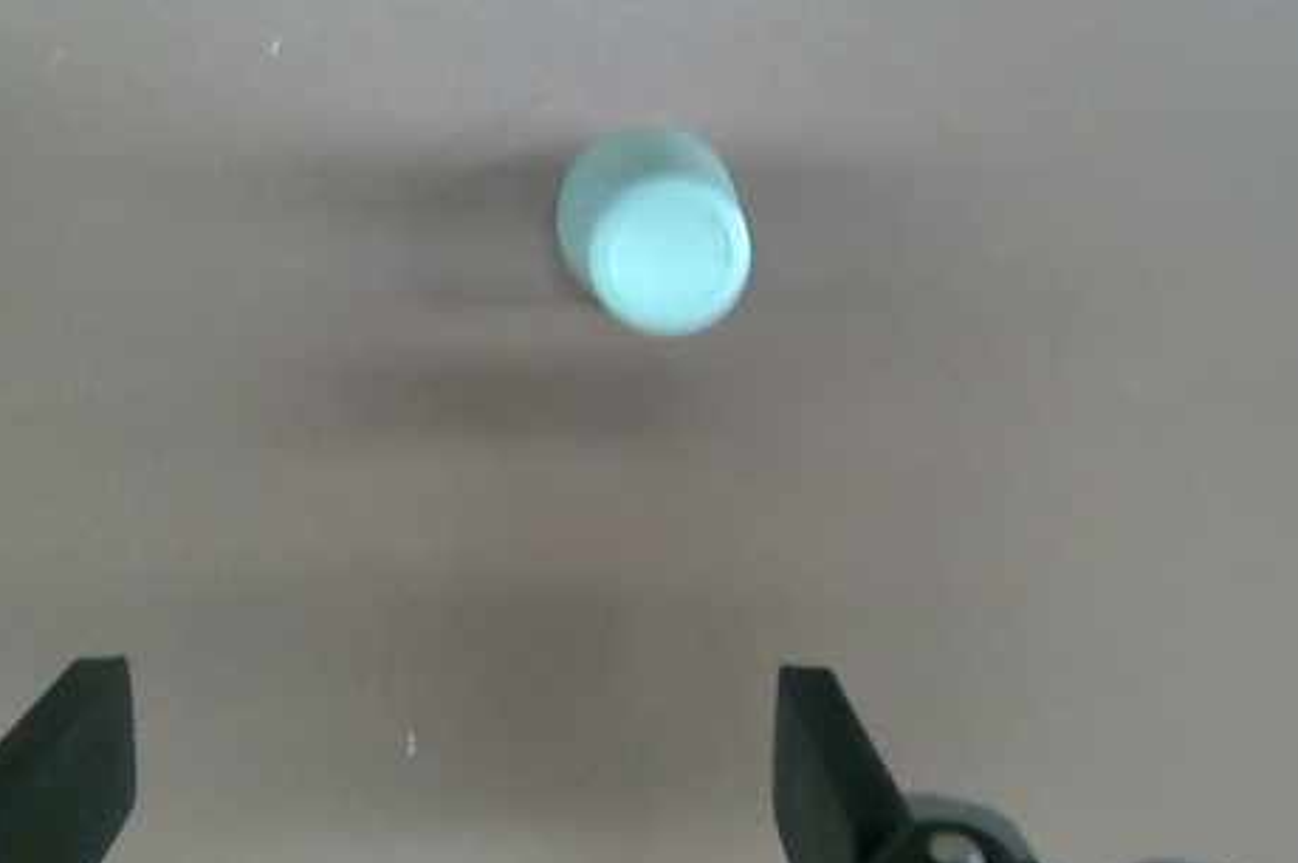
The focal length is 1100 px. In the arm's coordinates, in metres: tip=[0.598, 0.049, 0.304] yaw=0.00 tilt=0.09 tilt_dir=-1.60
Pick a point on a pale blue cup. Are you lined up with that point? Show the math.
Pale blue cup: at (653, 232)
Spot straight below the gripper: (506, 284)
Offset right in the picture ≈ 0.053 m
Offset up in the picture ≈ 0.034 m
Picture right, in the arm's axes = (cos(yaw), sin(yaw)) = (cos(0.00), sin(0.00)) = (1.000, 0.000)
Picture up, in the arm's axes = (-sin(yaw), cos(yaw)) = (0.000, 1.000)
Move = offset right * picture right + offset up * picture up = 0.053 * (1.000, 0.000) + 0.034 * (0.000, 1.000) = (0.053, 0.034) m
Goal = tip + move = (0.598, 0.049) + (0.053, 0.034) = (0.651, 0.083) m
Length of the move = sqrt(0.053^2 + 0.034^2) = 0.063 m
Lined up (within 0.02 m)? 0.063 >= 0.02, so no
